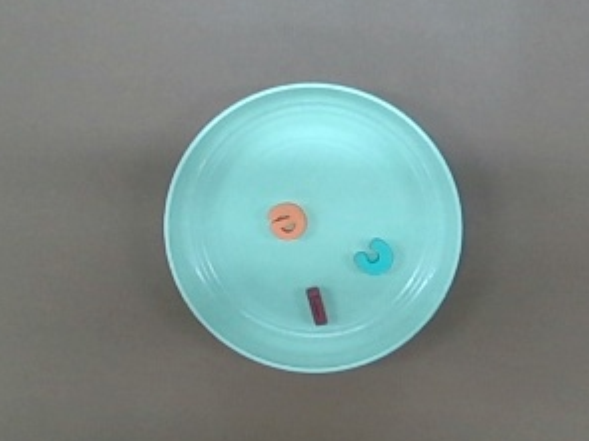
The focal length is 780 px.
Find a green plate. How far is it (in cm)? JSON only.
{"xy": [330, 150], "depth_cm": 52.3}
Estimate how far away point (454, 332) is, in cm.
55.0
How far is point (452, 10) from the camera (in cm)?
50.8
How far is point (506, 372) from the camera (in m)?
0.554
